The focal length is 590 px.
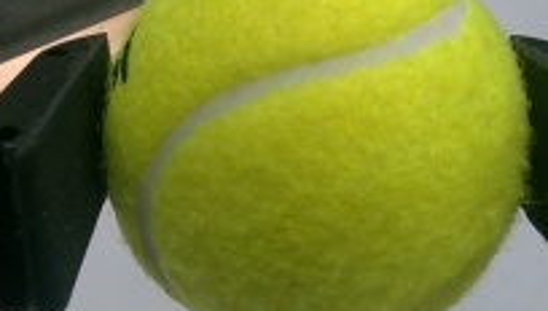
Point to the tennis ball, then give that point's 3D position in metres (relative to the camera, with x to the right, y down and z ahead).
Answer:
(315,132), at (0.005, -0.003, 0.077)

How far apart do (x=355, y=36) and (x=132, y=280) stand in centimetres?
24.1

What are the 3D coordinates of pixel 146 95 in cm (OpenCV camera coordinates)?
(-1.9, -0.9, 8.7)

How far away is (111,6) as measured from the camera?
60.49 inches

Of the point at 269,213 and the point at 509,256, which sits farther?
the point at 509,256

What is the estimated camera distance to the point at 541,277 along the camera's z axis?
0.31 metres

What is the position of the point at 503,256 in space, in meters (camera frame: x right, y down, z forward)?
(0.123, 0.054, 0.316)

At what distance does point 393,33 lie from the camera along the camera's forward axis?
8.0 cm

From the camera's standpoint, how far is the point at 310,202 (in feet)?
0.26

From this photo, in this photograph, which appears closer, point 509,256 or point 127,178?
point 127,178

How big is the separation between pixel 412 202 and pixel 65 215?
0.166 feet

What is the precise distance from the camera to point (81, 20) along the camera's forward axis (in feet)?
4.91

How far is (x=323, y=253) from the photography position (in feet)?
0.26

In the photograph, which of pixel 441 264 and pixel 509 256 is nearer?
pixel 441 264

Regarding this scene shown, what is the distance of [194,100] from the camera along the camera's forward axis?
0.08m

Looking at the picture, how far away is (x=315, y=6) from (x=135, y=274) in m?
0.24

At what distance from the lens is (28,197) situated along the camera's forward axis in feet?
0.25
